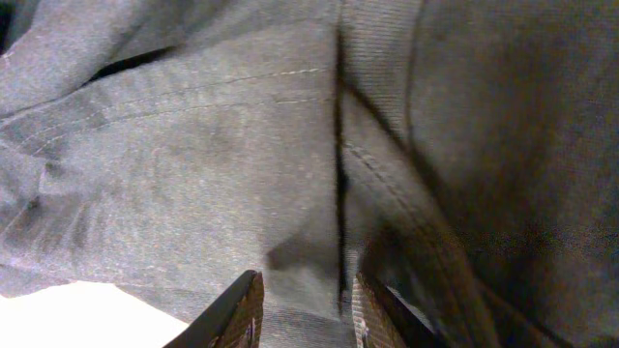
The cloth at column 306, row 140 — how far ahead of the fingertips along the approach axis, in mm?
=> 17 mm
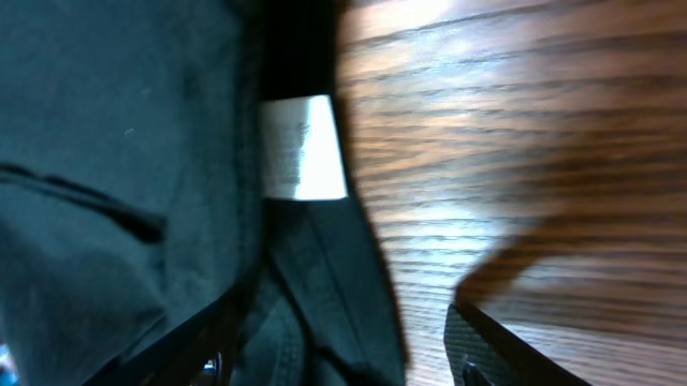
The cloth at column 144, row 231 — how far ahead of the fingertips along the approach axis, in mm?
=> 36 mm
